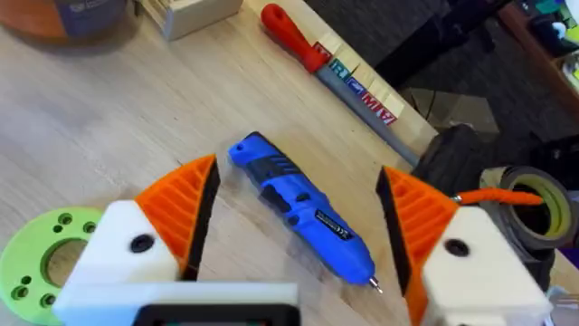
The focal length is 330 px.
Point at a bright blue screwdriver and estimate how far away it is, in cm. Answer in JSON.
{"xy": [303, 211], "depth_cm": 34.1}
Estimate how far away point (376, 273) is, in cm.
40.2
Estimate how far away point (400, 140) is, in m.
0.485
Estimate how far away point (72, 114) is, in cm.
31.3
